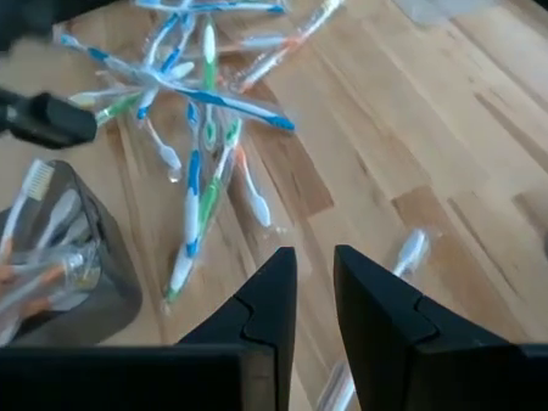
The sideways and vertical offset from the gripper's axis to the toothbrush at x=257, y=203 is 3.4 centimeters left and 7.9 centimeters down.
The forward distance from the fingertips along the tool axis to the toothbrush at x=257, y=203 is 23.2 centimeters.
